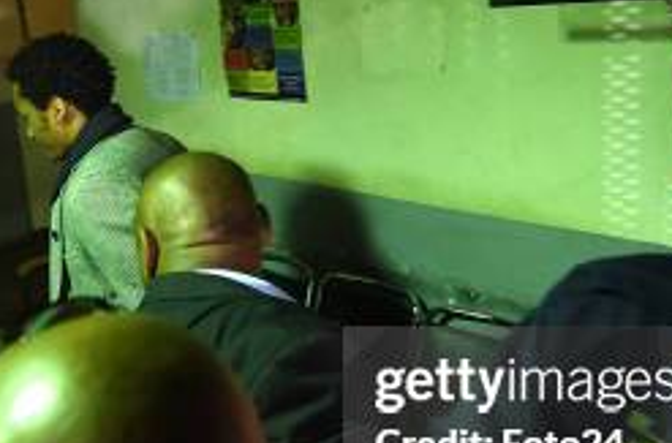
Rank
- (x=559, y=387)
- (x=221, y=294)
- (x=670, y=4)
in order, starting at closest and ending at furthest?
(x=559, y=387) < (x=221, y=294) < (x=670, y=4)

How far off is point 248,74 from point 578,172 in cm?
118

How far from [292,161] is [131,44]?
36.6 inches

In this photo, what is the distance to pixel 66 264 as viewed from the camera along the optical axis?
7.42 ft

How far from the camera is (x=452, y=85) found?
88.3 inches

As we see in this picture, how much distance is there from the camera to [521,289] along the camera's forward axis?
2251mm

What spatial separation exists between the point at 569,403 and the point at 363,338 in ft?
2.00

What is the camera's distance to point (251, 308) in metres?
1.46

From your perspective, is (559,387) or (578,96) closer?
(559,387)

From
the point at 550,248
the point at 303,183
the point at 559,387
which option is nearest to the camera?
the point at 559,387

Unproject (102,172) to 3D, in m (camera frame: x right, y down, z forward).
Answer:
(-0.62, -0.13, 2.18)

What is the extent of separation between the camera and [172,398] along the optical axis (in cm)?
60

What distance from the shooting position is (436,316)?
2.25 m

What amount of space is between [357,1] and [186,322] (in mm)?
1278

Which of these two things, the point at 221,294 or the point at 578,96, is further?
the point at 578,96

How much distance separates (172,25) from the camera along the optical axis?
3022 millimetres

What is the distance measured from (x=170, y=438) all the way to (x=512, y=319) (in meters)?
1.73

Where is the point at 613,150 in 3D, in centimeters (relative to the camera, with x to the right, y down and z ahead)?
(59, -15, 198)

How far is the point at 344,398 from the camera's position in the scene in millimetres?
1454

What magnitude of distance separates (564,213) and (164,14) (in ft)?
5.40

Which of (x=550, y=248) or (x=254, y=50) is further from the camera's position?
(x=254, y=50)

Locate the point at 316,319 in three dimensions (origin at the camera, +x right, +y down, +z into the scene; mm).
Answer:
(-39, 172, 1504)

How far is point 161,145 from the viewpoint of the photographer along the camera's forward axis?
7.58 feet
